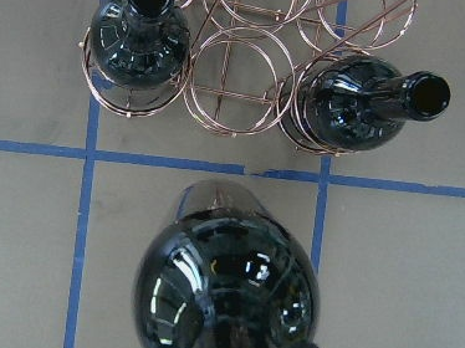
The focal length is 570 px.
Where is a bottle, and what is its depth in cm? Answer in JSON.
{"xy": [137, 30], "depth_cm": 34.2}
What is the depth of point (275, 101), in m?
0.526
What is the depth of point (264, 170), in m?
0.583
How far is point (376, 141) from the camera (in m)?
0.419
